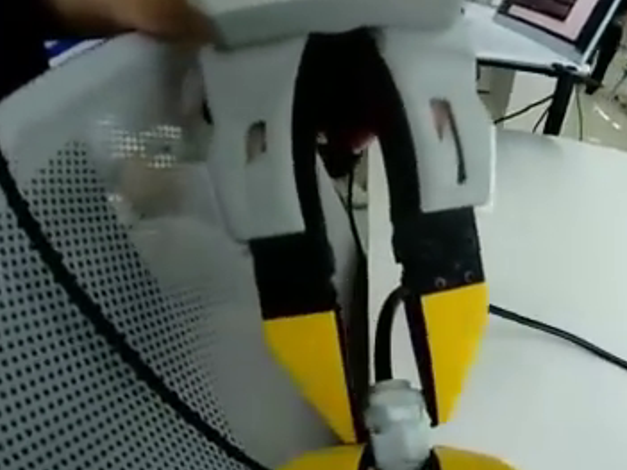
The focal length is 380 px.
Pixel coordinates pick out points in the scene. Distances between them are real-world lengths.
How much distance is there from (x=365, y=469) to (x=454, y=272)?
0.063 meters

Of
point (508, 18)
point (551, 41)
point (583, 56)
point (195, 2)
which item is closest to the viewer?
point (195, 2)

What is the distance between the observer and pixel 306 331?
0.099 meters

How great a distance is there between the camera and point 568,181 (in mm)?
428

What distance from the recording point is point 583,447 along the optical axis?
0.177 m

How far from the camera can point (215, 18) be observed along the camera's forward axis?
0.273 ft

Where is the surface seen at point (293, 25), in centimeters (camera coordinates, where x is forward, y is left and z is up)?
(9.3, 0.8, 5.7)

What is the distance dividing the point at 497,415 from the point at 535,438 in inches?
1.27

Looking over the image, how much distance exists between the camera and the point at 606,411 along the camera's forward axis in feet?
0.633

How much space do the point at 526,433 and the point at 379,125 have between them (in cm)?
21.9

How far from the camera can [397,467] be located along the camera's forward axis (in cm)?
10.0

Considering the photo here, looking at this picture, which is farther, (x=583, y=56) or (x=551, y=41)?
(x=551, y=41)

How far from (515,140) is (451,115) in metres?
0.511

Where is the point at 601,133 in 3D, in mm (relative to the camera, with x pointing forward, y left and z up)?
(2601, -2500, 1037)

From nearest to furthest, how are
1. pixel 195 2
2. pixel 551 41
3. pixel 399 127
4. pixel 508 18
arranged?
1. pixel 195 2
2. pixel 399 127
3. pixel 551 41
4. pixel 508 18

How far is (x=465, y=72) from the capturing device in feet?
0.323

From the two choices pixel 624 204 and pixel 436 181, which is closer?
pixel 436 181

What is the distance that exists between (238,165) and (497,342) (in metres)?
0.243

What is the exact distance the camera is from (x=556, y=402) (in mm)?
208

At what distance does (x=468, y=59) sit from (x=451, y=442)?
0.216 m

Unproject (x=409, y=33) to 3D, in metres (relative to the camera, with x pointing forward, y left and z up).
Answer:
(0.099, -0.025, 0.061)

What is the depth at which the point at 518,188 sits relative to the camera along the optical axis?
414mm

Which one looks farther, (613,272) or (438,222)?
(613,272)
